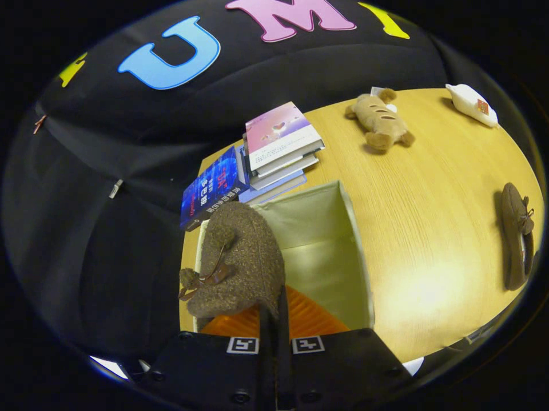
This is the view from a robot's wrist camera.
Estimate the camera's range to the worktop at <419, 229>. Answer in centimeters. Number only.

24.9

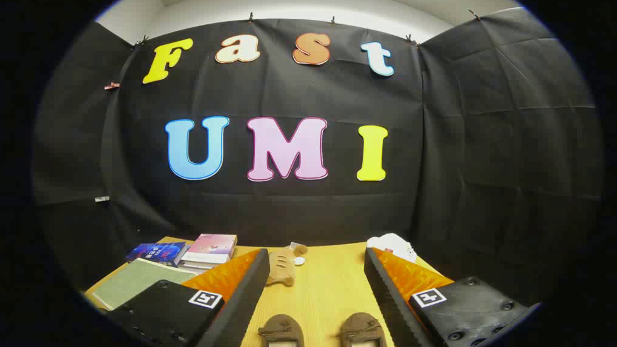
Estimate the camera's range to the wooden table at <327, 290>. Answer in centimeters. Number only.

49.2

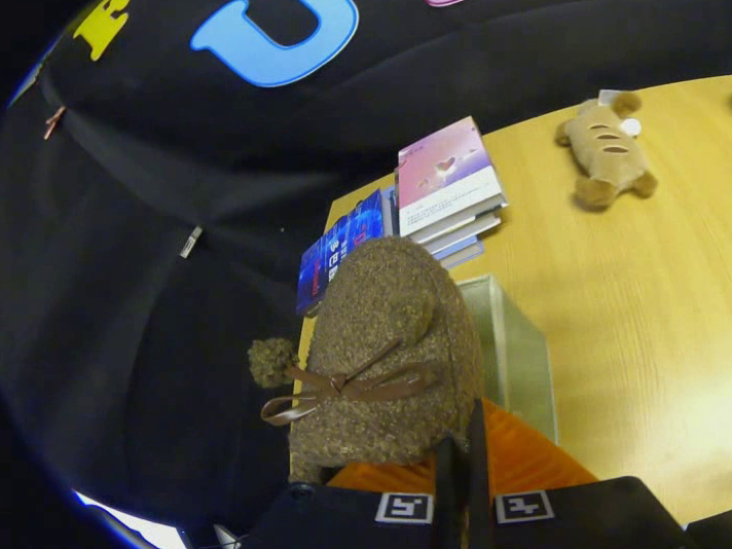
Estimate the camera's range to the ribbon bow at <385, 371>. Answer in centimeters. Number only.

12.7

